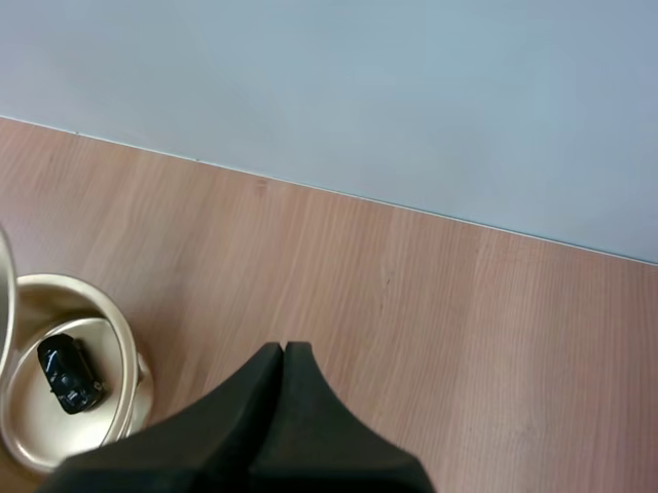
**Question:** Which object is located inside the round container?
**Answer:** A small toy car

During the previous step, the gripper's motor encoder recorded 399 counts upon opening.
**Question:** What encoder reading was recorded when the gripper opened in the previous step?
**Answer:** The encoder reading was 399 counts.

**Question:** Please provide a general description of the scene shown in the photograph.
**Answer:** A wood-grain surface fills much of the view, with a plain pale blue-grey area beyond its edge. At the lower left is a round, gold-toned metal container holding a small black toy car, with part of another rounded object at the left edge. The dark fingers of a gripper extend into view from the bottom.

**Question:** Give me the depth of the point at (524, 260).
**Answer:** About 14.0 in

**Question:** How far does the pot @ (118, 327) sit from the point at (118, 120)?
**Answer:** About 8.1 in

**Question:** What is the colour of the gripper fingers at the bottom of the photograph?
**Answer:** Black

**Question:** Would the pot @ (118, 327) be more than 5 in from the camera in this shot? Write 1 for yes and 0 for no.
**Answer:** 1

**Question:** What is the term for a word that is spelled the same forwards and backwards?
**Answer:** A palindrome

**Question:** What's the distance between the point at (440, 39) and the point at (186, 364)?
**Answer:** About 12.1 in

